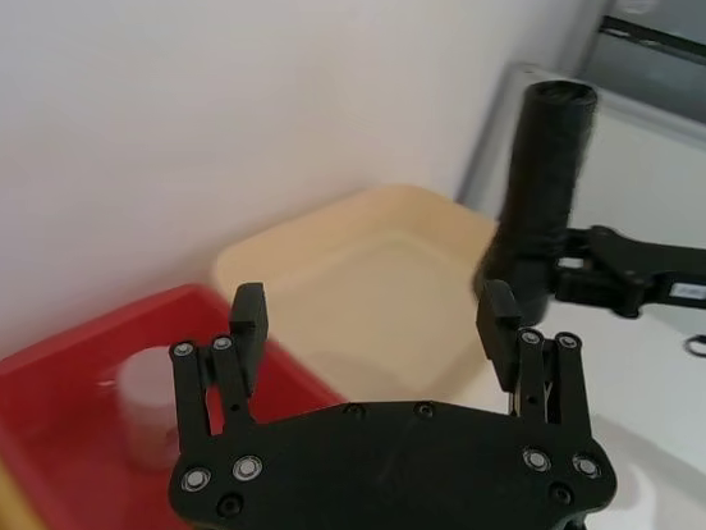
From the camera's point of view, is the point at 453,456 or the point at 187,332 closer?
the point at 453,456

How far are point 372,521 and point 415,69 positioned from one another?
0.655 m

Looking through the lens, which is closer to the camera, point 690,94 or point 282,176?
point 282,176

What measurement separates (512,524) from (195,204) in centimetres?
44.0

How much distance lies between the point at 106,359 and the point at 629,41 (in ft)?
3.520

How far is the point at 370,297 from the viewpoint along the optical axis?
637mm

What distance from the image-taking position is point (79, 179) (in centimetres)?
37.3

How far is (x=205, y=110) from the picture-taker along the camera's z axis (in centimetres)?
43.6

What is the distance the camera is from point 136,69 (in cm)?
36.6

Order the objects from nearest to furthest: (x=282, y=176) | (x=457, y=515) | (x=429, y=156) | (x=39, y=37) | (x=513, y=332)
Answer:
1. (x=457, y=515)
2. (x=513, y=332)
3. (x=39, y=37)
4. (x=282, y=176)
5. (x=429, y=156)

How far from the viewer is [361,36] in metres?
0.554

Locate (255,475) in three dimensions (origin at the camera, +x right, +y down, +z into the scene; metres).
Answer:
(-0.020, 0.044, 0.106)

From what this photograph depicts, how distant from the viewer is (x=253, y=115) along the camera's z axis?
48.6 cm

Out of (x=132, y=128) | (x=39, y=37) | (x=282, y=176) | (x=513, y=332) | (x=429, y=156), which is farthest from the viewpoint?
(x=429, y=156)

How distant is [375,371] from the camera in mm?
535

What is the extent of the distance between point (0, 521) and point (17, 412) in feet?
0.282

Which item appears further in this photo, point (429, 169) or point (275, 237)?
point (429, 169)

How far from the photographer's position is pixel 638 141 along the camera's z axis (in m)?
0.743

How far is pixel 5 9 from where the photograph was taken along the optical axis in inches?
11.17

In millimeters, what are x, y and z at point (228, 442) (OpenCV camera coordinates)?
(-27, 39, 113)

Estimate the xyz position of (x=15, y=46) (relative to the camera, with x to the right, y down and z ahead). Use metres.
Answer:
(-0.198, -0.129, 0.297)

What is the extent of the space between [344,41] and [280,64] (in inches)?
3.77

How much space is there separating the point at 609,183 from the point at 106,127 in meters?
0.721
